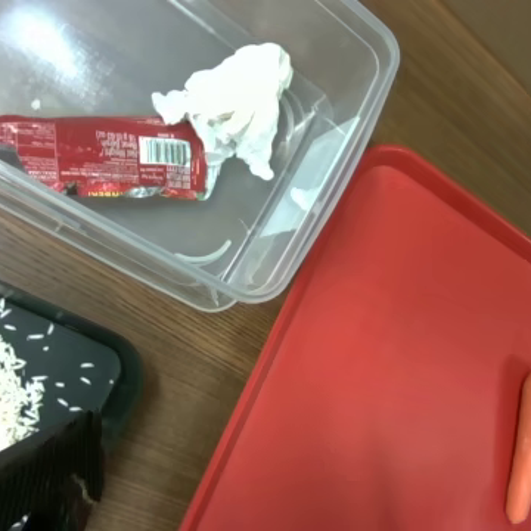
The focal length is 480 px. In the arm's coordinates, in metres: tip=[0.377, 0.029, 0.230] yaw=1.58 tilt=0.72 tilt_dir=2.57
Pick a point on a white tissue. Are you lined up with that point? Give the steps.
White tissue: pixel (236, 103)
Where the gripper would land if lowered straight down: (173, 360)
Gap right in the image: about 0.023 m
Gap up in the image: about 0.161 m
Image right, in the arm's axes = (cos(yaw), sin(yaw)) = (cos(1.58), sin(1.58)) = (-0.009, 1.000)
Image up, in the arm's axes = (-sin(yaw), cos(yaw)) = (-1.000, -0.009)
Move = gap right * image right + gap up * image up = 0.023 * (-0.009, 1.000) + 0.161 * (-1.000, -0.009) = (-0.161, 0.022) m
New position = tip + move = (0.377, 0.029) + (-0.161, 0.022) = (0.216, 0.051) m
Length of the move = sqrt((-0.161)^2 + 0.022^2) = 0.162 m
Lined up (within 0.02 m)? 0.162 >= 0.02, so no
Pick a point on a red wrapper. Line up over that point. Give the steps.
Red wrapper: pixel (89, 152)
Where the gripper would land if lowered straight down: (173, 360)
Gap right in the image: about -0.057 m
Gap up in the image: about 0.121 m
Image right, in the arm's axes = (cos(yaw), sin(yaw)) = (cos(1.58), sin(1.58)) = (-0.009, 1.000)
Image up, in the arm's axes = (-sin(yaw), cos(yaw)) = (-1.000, -0.009)
Move = gap right * image right + gap up * image up = -0.057 * (-0.009, 1.000) + 0.121 * (-1.000, -0.009) = (-0.120, -0.058) m
New position = tip + move = (0.377, 0.029) + (-0.120, -0.058) = (0.257, -0.029) m
Length of the move = sqrt((-0.120)^2 + (-0.058)^2) = 0.133 m
Lined up before the move (within 0.02 m)? 0.133 >= 0.02, so no
